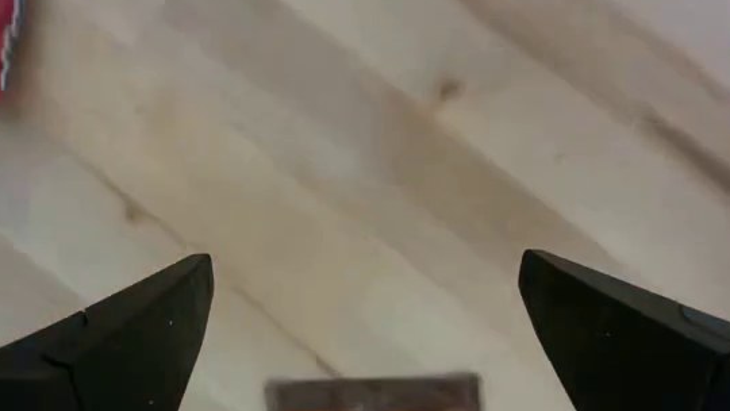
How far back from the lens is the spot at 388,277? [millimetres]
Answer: 156 mm.
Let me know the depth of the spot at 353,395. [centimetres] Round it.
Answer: 16 cm from the camera.
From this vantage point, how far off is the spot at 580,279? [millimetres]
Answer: Somewhere near 93 mm.
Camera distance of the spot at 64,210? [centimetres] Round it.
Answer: It's about 16 cm away.
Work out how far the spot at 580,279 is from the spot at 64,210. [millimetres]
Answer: Close to 170 mm.
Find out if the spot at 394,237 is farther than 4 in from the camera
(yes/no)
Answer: Yes
